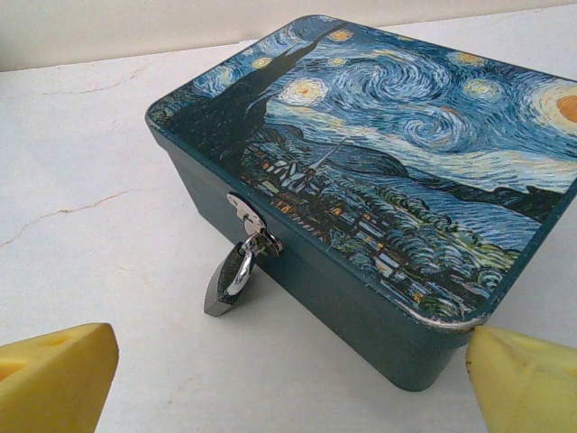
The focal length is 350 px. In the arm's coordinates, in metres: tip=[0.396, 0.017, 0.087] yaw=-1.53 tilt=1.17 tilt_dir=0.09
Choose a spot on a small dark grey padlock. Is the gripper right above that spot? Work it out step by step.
Small dark grey padlock: pixel (231, 275)
Where the gripper would land: (312, 407)
Gap right in the picture ≈ -0.031 m
Gap up in the picture ≈ 0.044 m
Picture right, in the arm's axes = (cos(yaw), sin(yaw)) = (cos(-1.53), sin(-1.53)) = (0.041, -0.999)
Picture up, in the arm's axes = (-sin(yaw), cos(yaw)) = (0.999, 0.041)
Move = gap right · picture right + gap up · picture up = -0.031 · (0.041, -0.999) + 0.044 · (0.999, 0.041) = (0.043, 0.033) m
New position = tip + move = (0.396, 0.017) + (0.043, 0.033) = (0.439, 0.050) m
Distance to move = √(0.043² + 0.033²) = 0.054 m
Lined up (within 0.02 m)? 0.054 ≥ 0.02, so no
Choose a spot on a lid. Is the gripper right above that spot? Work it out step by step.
Lid: pixel (421, 157)
Where the gripper would land: (312, 407)
Gap right in the picture ≈ 0.048 m
Gap up in the picture ≈ 0.063 m
Picture right, in the arm's axes = (cos(yaw), sin(yaw)) = (cos(-1.53), sin(-1.53)) = (0.041, -0.999)
Picture up, in the arm's axes = (-sin(yaw), cos(yaw)) = (0.999, 0.041)
Move = gap right · picture right + gap up · picture up = 0.048 · (0.041, -0.999) + 0.063 · (0.999, 0.041) = (0.065, -0.045) m
New position = tip + move = (0.396, 0.017) + (0.065, -0.045) = (0.461, -0.028) m
Distance to move = √(0.065² + (-0.045)²) = 0.079 m
Lined up (within 0.02 m)? 0.079 ≥ 0.02, so no
